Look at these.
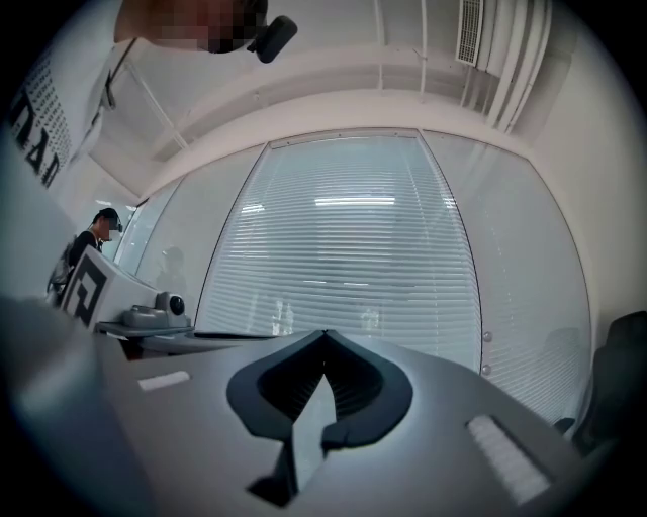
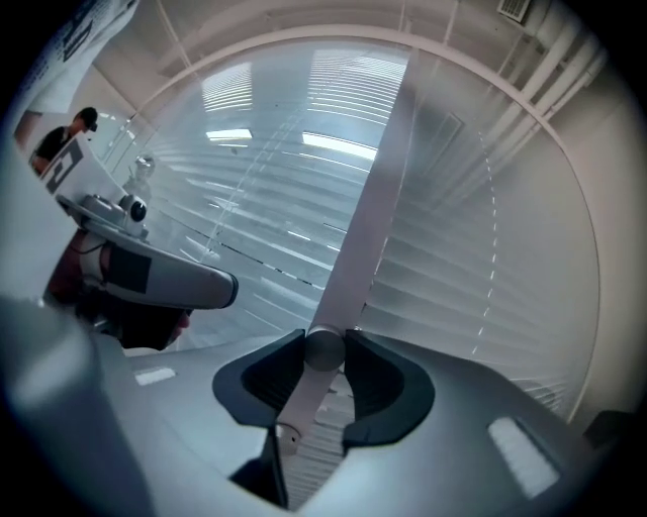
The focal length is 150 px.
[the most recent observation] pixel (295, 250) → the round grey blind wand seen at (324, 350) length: 10.0 centimetres
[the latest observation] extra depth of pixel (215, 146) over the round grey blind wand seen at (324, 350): 11.1 centimetres
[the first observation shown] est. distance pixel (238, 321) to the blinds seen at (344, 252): 47.6 centimetres
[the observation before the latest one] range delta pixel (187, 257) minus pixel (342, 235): 10.8 centimetres
